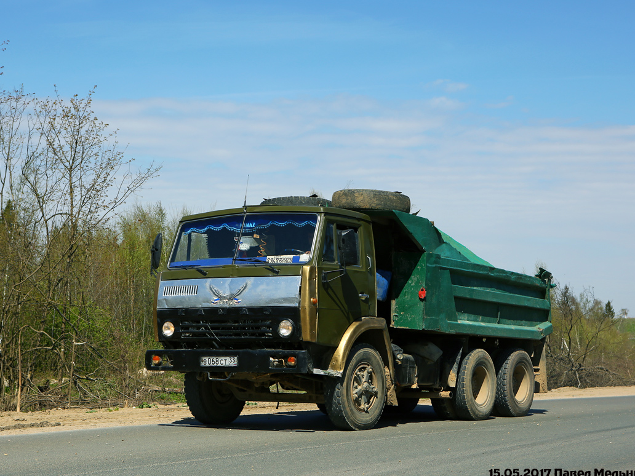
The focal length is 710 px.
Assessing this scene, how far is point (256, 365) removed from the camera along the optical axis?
7.97 meters

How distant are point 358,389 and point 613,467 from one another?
10.3 feet

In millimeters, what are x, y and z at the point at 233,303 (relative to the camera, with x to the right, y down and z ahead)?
(-961, 750, 8136)

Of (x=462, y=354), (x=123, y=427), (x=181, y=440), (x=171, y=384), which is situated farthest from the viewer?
(x=171, y=384)

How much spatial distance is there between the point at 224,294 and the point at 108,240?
6778 mm

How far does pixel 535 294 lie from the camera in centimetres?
1299

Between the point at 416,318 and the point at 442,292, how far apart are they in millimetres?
615

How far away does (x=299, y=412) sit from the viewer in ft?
39.3

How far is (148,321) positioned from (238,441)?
43.8 ft

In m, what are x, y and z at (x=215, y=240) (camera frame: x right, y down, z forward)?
(-1.27, 0.03, 8.85)

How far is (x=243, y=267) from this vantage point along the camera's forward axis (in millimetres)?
8309

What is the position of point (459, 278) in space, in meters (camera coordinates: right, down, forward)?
(2.11, 0.61, 10.58)

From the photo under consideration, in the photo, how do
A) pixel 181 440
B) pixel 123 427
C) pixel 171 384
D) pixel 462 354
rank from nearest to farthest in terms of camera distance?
pixel 181 440 < pixel 123 427 < pixel 462 354 < pixel 171 384

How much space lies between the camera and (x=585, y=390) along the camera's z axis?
21.5 m

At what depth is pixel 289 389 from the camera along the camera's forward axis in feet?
29.1

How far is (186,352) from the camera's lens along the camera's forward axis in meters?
8.37

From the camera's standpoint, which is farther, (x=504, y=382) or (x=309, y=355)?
(x=504, y=382)

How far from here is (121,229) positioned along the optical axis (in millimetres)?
23650

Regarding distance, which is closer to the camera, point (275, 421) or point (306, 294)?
point (306, 294)

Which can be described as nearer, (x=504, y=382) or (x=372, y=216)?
(x=372, y=216)

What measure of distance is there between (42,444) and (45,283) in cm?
512

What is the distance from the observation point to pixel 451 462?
664 cm

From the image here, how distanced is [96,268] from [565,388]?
14.5m
